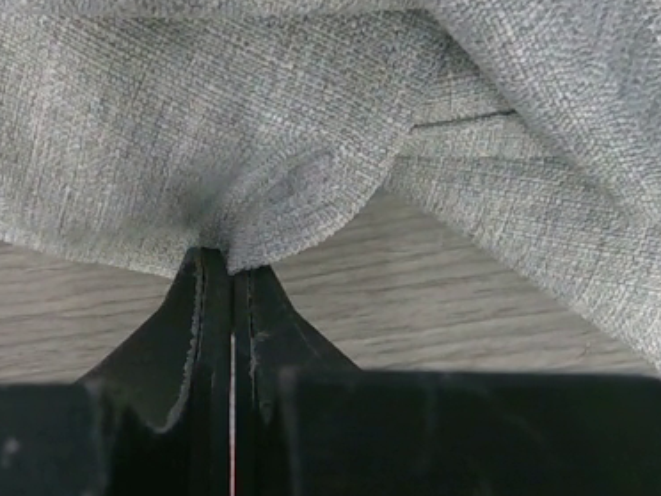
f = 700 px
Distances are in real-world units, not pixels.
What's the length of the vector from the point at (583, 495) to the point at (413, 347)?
Roughly 132 mm.
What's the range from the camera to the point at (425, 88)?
It's 120 mm away.
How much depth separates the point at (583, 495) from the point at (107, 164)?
Around 93 mm, I think.
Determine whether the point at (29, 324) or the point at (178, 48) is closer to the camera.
The point at (178, 48) is nearer the lens.
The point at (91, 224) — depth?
135 mm.
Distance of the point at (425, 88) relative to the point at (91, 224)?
Somewhere around 69 mm.
